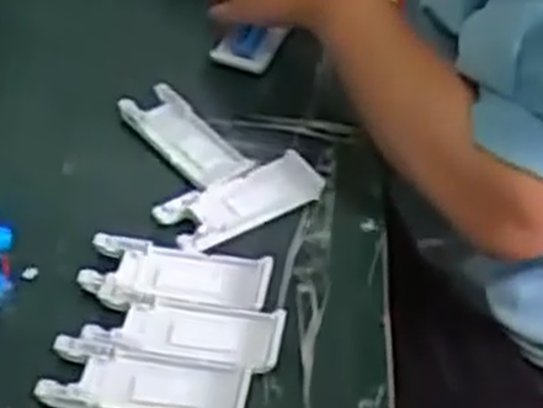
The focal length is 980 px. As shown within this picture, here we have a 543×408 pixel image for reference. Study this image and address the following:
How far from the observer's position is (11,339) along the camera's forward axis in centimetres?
54.7

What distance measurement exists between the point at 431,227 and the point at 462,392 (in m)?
0.134

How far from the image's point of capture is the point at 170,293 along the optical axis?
1.880 feet

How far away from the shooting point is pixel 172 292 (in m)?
0.573

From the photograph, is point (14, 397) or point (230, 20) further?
point (230, 20)

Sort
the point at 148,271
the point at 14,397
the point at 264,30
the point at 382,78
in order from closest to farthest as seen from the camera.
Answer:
the point at 14,397, the point at 148,271, the point at 382,78, the point at 264,30

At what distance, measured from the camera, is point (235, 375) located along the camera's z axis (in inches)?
21.13

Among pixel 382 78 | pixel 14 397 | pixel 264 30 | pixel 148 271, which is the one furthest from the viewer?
pixel 264 30

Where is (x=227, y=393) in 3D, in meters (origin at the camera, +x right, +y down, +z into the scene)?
(-0.023, 0.100, 0.528)

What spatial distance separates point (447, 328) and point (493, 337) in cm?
3.8

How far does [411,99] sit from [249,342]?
194mm

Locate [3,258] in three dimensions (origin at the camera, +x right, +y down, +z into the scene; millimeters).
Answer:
(-155, 31, 587)

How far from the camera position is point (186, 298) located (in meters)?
0.570

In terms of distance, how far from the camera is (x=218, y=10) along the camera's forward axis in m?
0.731

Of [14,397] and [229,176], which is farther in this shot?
[229,176]

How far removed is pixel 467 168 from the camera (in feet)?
1.812

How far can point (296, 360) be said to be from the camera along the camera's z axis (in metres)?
0.544

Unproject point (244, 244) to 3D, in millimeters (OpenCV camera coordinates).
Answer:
(-16, 25, 605)

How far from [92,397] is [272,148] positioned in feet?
0.749

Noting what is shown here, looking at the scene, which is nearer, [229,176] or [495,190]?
[495,190]

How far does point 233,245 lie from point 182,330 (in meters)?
0.073

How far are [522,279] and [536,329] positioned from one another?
0.042 metres

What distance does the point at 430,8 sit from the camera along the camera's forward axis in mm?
680
